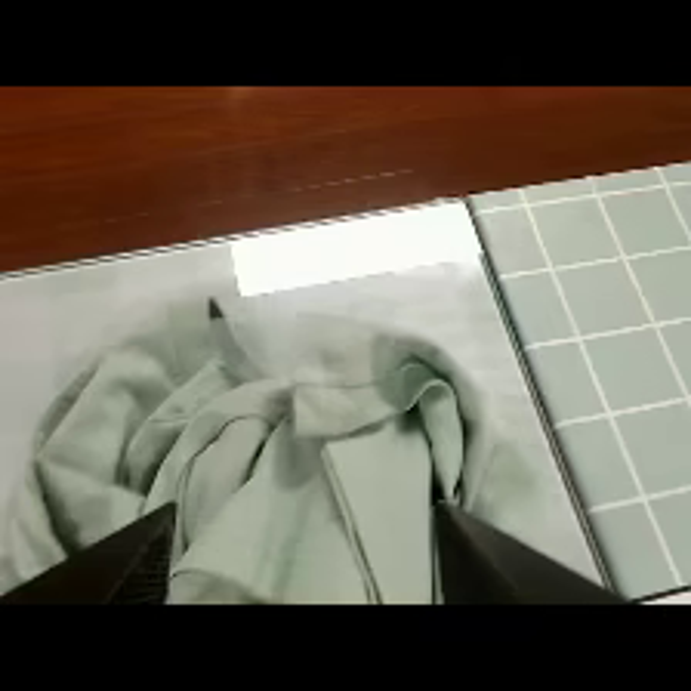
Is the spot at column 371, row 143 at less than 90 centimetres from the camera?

yes

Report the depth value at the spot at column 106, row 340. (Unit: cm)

40.9 centimetres

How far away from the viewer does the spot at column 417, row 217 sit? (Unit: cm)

46.8 centimetres

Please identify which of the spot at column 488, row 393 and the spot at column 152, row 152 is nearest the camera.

the spot at column 488, row 393

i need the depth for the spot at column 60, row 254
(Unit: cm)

43.8 centimetres

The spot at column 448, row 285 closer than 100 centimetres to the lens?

yes

